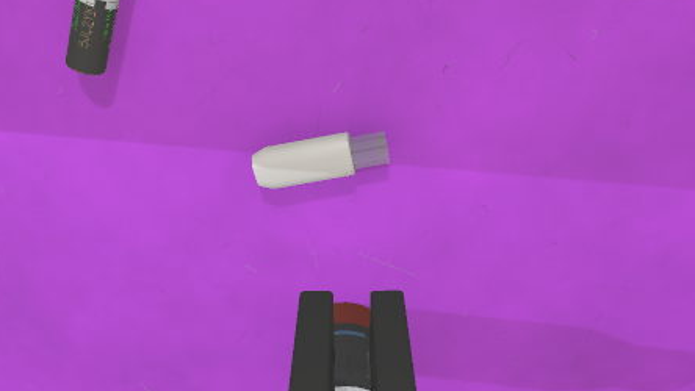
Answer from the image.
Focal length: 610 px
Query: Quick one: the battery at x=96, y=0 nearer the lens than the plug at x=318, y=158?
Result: Yes
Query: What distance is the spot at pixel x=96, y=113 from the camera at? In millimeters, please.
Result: Close to 250 millimeters.
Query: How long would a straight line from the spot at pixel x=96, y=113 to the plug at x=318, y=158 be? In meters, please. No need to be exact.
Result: approx 0.09 meters
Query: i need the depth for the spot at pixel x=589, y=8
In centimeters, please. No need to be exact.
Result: The depth is 23 centimeters.
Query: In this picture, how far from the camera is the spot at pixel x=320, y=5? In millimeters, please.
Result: The spot at pixel x=320, y=5 sits about 230 millimeters away.
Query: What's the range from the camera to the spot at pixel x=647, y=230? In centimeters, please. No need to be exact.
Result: Estimated at 28 centimeters.
